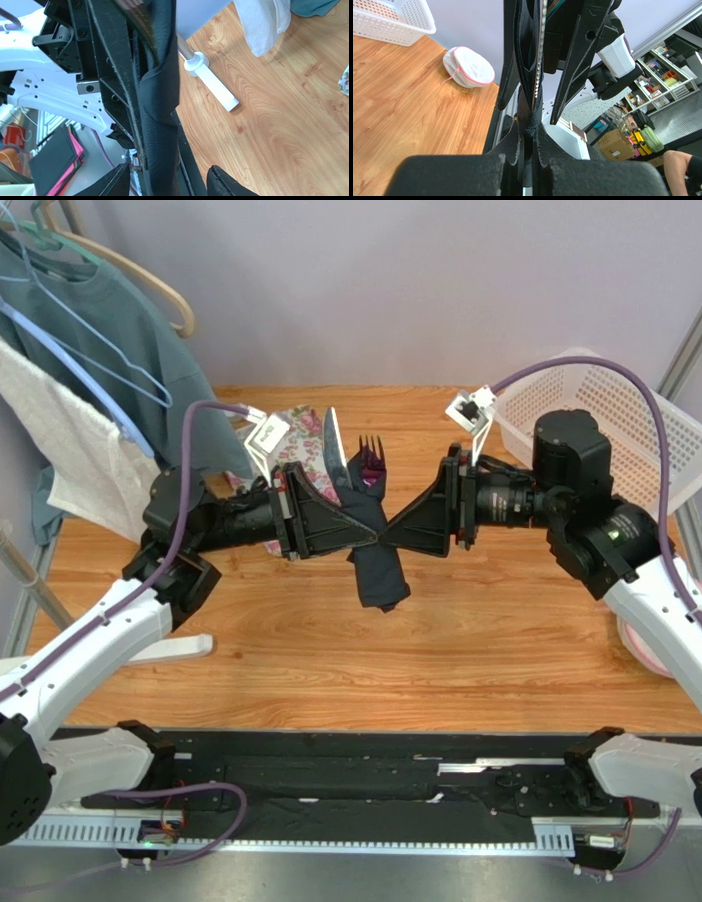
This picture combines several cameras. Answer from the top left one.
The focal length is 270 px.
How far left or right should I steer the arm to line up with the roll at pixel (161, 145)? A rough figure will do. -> Left 3 mm.
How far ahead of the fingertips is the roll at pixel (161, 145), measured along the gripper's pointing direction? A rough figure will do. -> 10 mm.
